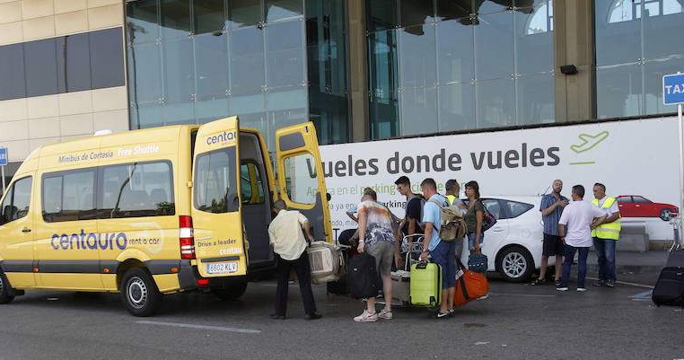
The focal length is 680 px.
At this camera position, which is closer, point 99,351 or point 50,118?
point 99,351

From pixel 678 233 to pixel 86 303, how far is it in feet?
32.2

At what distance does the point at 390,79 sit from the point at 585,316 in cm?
1430

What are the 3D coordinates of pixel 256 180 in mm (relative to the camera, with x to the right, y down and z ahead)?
(-1214, 14, 9646)

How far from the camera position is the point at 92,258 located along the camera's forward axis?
9.50m

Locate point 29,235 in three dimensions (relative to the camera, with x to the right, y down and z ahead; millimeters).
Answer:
(-4734, 844, 10356)

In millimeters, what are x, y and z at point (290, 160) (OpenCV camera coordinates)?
(-781, -298, 10299)

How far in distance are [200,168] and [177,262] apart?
1236mm

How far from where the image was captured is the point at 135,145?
920 centimetres

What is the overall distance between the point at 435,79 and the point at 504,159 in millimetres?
6675

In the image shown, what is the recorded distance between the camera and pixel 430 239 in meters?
8.01

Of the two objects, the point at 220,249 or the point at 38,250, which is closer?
the point at 220,249

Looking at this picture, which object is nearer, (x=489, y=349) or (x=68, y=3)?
(x=489, y=349)

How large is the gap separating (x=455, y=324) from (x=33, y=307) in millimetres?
6743

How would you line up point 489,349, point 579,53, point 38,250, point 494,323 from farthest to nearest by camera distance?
point 579,53 > point 38,250 > point 494,323 > point 489,349

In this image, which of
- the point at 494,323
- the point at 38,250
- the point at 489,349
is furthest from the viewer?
the point at 38,250

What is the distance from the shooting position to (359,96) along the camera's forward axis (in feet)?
70.7

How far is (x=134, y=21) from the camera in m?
23.6

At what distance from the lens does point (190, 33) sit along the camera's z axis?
880 inches

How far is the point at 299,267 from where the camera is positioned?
27.8 feet

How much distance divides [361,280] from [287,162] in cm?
288

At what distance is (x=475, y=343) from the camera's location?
266 inches

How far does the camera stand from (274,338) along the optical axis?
24.2 ft
